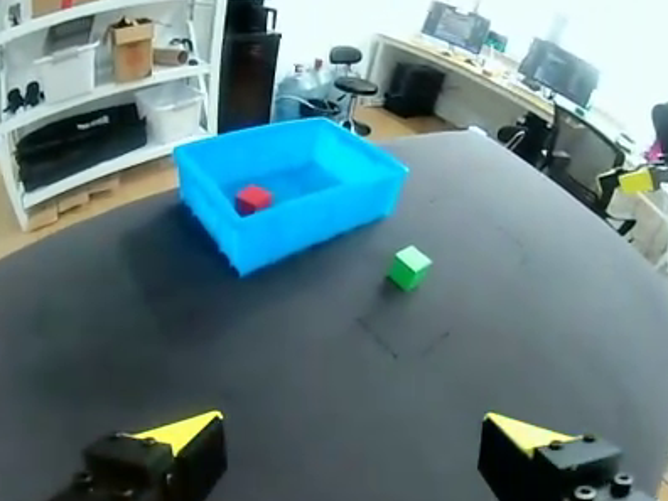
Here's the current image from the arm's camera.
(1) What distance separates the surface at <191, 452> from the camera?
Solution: 8 cm
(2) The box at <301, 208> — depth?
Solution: 33 cm
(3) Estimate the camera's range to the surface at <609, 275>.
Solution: 48 cm
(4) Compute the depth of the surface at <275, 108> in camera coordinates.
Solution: 218 cm
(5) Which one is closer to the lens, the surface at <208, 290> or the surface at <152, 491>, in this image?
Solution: the surface at <152, 491>
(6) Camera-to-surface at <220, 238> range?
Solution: 34 cm
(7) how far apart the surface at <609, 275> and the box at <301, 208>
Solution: 54 cm
